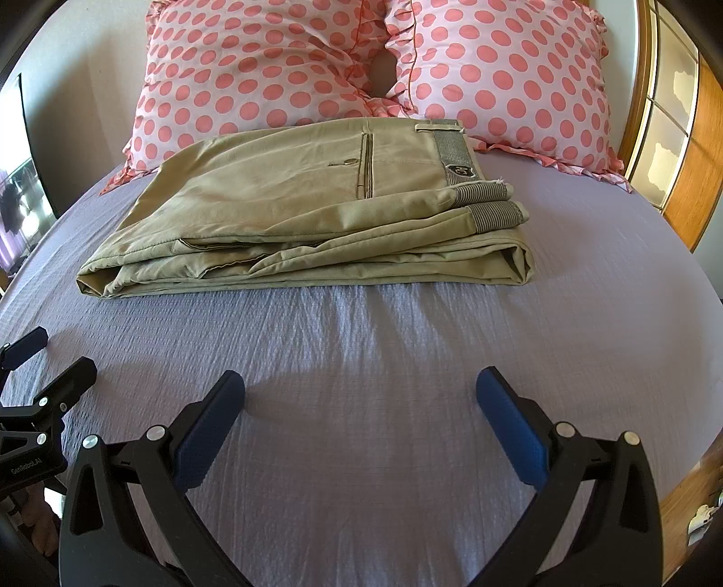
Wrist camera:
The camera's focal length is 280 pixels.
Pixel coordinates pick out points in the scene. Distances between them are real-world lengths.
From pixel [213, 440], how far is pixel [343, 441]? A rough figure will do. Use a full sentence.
Pixel [343, 441] lies at a distance from pixel [213, 440] of about 5 cm.
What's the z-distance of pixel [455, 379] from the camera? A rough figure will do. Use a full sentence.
Seen from the camera, pixel [455, 379] lies at a depth of 11 cm.
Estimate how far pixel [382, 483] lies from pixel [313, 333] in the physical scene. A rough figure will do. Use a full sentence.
The vector from pixel [313, 333] to pixel [382, 483] has a length of 8 cm.
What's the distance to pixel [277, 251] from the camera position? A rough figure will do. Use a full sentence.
Seen from the camera, pixel [277, 251] lies at a depth of 14 cm.
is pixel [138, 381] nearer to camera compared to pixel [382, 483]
no
